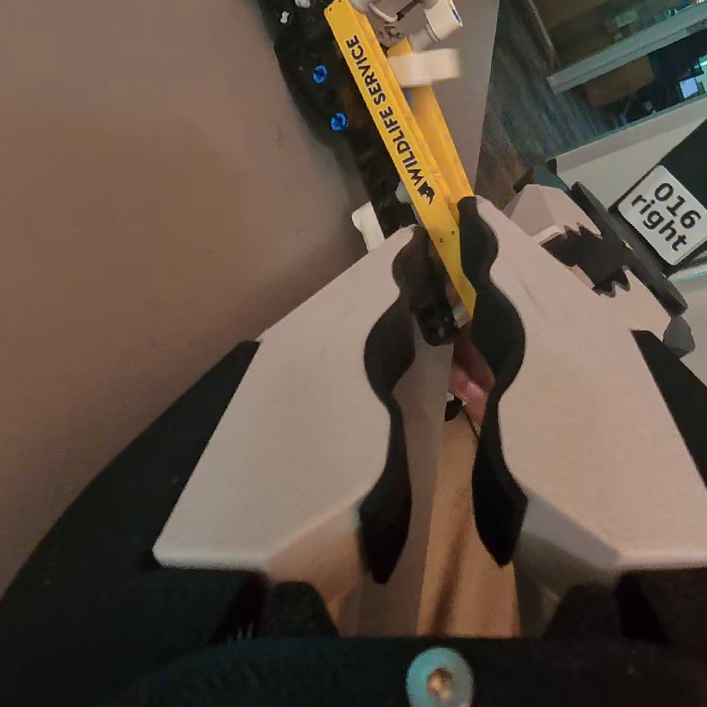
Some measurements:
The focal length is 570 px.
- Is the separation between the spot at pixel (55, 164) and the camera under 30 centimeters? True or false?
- true
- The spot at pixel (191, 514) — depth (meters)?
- The camera is 0.075 meters from the spot at pixel (191, 514).
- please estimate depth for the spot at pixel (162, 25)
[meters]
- Approximately 0.138 meters.
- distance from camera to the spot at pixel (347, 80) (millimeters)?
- 160 millimeters or so.
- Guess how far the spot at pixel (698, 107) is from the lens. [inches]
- About 106.8 inches from the camera.
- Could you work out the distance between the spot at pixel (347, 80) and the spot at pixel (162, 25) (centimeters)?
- Roughly 4.8 centimeters.
